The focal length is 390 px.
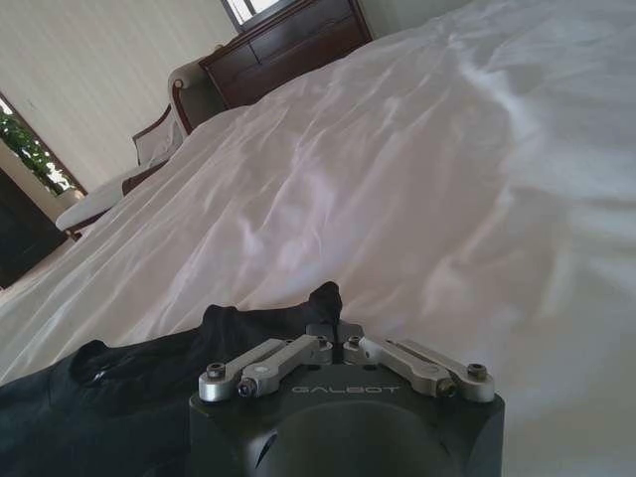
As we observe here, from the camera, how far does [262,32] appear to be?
2.59 metres

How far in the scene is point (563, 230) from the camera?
241 millimetres

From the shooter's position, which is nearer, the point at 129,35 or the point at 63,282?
the point at 63,282

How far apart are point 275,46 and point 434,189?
2642 mm

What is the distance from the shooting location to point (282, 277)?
34.6 cm

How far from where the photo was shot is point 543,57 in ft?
1.45

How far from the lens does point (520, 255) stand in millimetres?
242

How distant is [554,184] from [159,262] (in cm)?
44.8

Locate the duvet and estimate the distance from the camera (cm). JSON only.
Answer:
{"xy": [397, 169], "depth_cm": 38.8}

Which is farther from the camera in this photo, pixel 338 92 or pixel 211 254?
pixel 338 92

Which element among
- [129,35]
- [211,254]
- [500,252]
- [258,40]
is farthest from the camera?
[129,35]

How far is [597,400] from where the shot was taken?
15.6 cm

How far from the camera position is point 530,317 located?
202 millimetres

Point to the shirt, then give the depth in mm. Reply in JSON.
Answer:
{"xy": [149, 374], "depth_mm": 297}

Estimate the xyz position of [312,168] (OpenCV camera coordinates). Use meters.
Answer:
(-0.001, -0.092, 0.488)

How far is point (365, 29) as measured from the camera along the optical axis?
249.5cm

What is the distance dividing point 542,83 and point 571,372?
328mm

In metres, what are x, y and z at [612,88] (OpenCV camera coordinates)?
(0.245, -0.126, 0.316)

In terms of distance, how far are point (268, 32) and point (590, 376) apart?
285.5 cm
